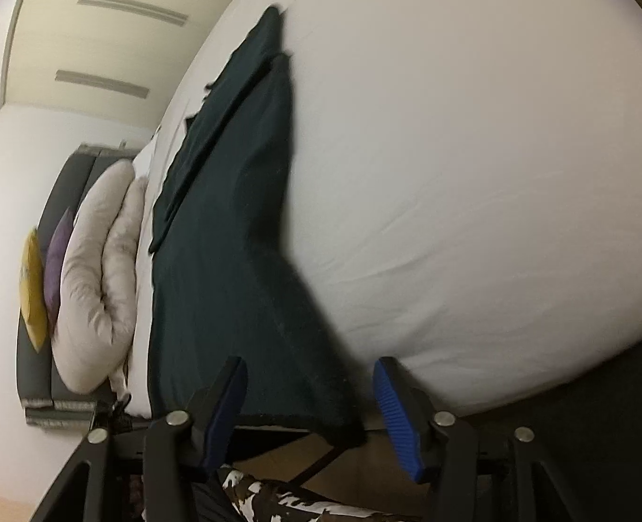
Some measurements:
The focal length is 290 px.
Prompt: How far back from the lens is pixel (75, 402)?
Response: roughly 37.4 inches

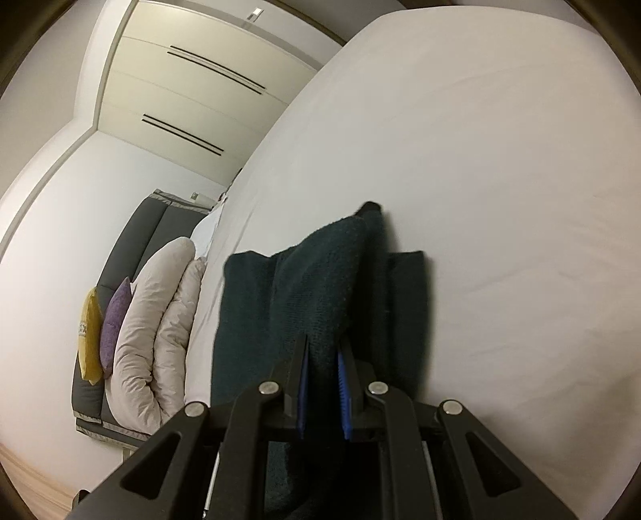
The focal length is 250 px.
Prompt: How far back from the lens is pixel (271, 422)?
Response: roughly 2.6 inches

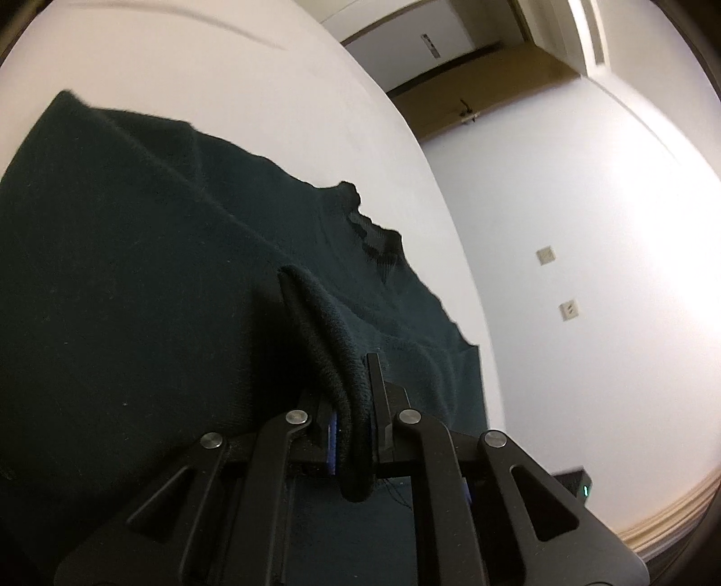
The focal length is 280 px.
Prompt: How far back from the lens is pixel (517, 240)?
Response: roughly 61.8 inches

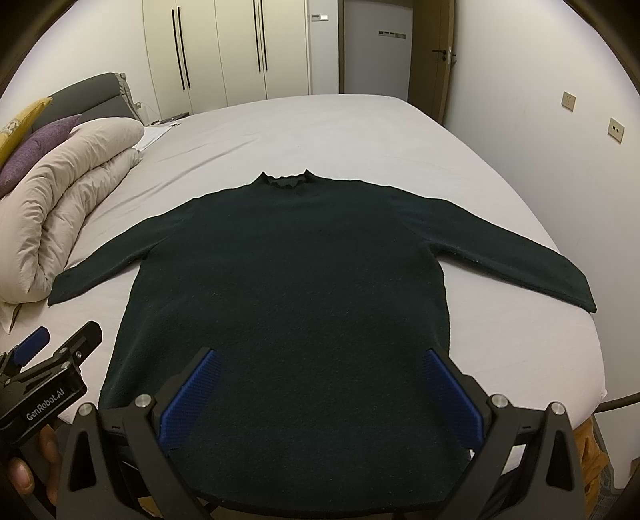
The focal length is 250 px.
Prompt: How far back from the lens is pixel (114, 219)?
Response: roughly 18.8 inches

